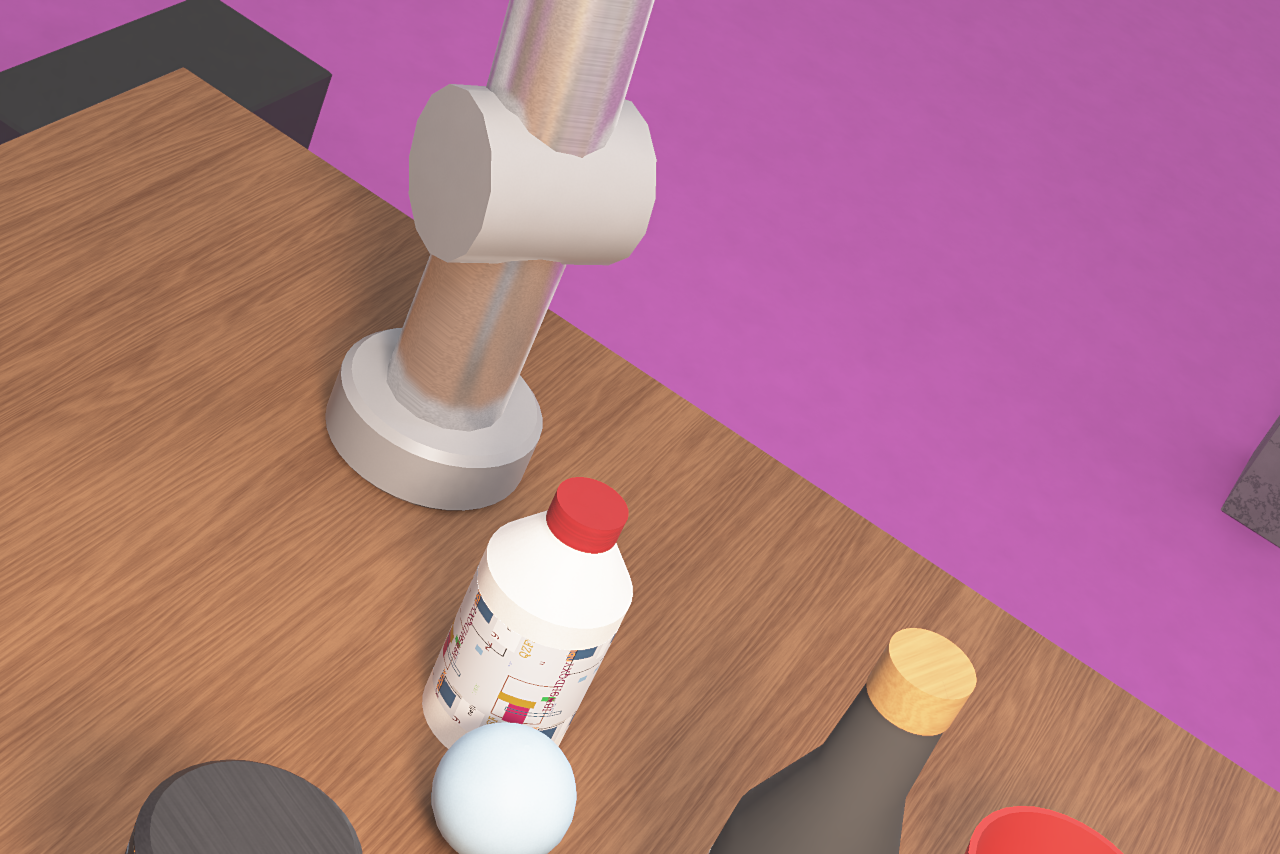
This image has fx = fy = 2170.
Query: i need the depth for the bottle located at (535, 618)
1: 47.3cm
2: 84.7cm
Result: 2
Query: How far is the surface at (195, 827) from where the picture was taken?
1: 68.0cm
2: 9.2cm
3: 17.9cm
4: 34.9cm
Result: 1
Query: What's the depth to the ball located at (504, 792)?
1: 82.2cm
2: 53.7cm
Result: 1
